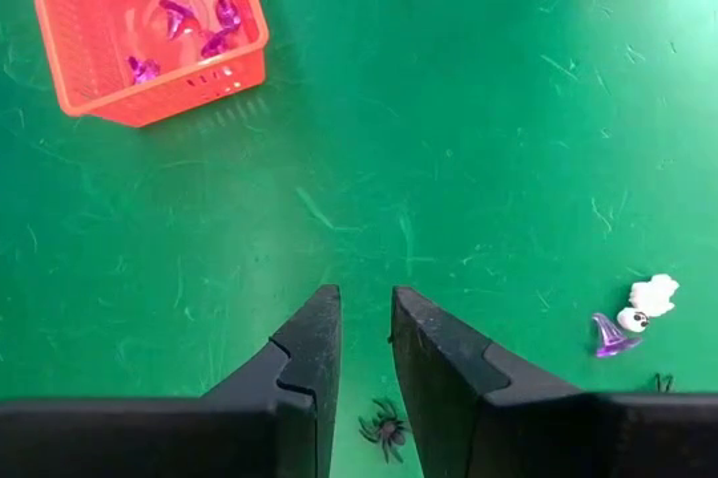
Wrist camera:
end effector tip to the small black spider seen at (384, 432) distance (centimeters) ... 15.6
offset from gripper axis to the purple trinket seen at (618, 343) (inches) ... right 5.7; down 3.1
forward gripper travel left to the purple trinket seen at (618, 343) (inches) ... 4.0
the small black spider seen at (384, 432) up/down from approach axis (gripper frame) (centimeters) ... down 12.7
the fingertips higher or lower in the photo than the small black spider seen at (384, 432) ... higher
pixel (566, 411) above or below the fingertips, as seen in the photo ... below
